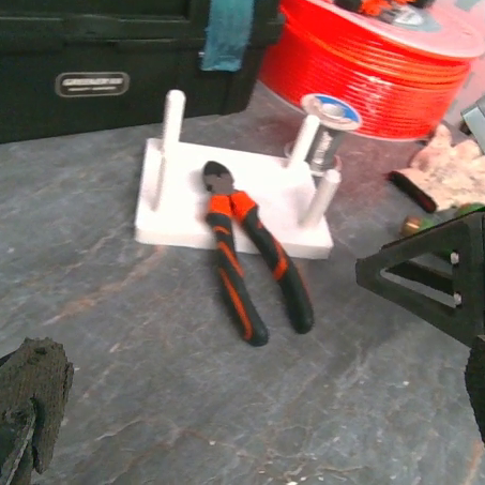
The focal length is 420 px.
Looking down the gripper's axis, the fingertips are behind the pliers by 9 in.
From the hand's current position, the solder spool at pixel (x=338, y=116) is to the right.
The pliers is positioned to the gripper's left.
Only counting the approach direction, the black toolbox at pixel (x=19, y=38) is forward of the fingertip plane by 10 in.
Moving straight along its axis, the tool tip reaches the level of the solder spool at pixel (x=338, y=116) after 15 in.
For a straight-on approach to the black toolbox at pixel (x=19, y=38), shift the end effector 7 in to the left and 3 in up.
